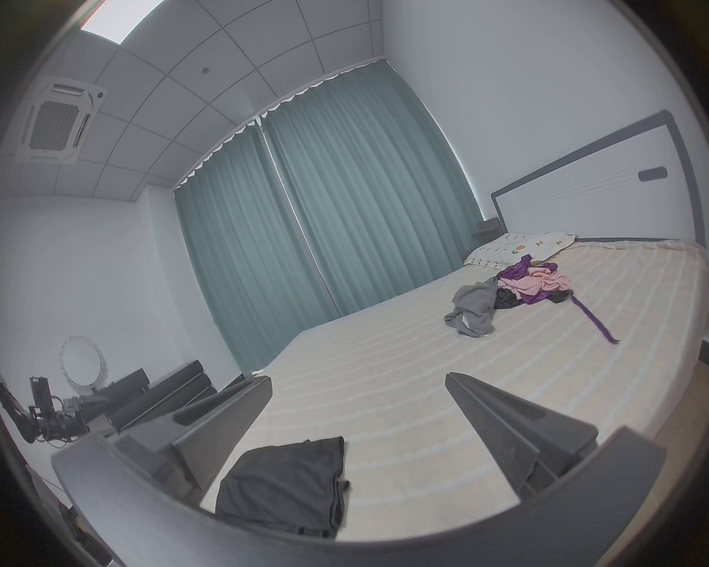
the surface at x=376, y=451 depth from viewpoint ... 0.31 m.
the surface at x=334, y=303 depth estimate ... 1.89 m.
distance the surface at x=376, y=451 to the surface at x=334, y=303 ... 1.61 m.
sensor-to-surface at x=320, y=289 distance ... 1.89 m.
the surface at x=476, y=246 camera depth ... 1.66 m.
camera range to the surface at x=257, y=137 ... 1.72 m.
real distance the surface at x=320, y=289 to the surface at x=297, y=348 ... 0.75 m.
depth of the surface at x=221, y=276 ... 2.07 m.
